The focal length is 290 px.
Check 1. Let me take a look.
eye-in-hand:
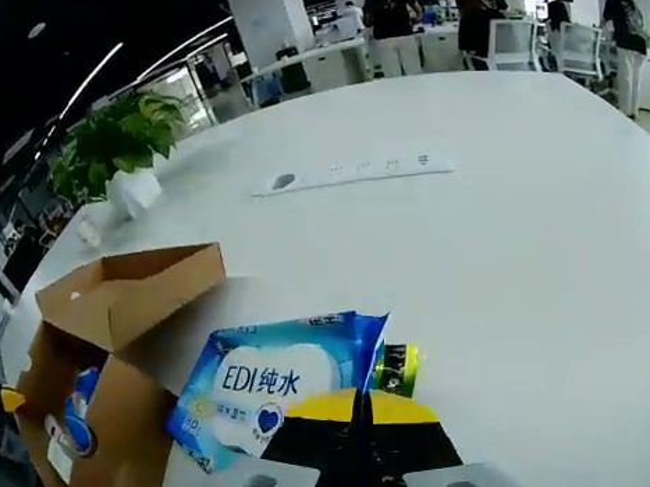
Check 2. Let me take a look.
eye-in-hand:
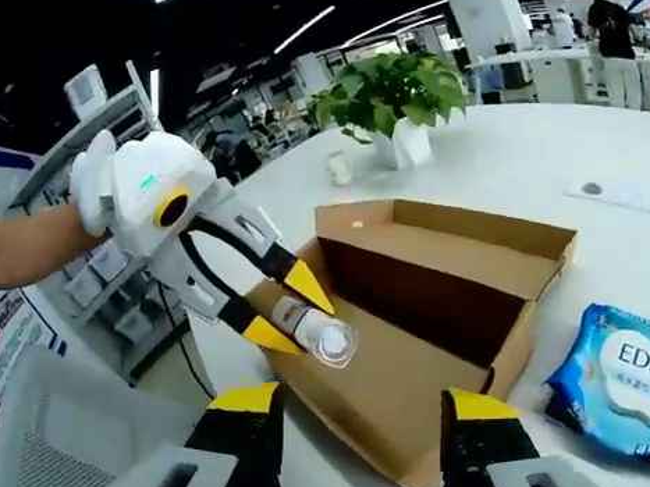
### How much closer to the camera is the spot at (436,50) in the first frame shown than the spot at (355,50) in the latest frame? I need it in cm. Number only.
341.5

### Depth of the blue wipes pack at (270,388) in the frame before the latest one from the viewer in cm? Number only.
14.2

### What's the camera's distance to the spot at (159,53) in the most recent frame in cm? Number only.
302.1

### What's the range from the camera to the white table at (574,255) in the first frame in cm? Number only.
19.8

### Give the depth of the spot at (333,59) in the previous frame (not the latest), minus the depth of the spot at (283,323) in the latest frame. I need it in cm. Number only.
235.4

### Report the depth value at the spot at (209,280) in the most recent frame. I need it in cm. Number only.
19.8

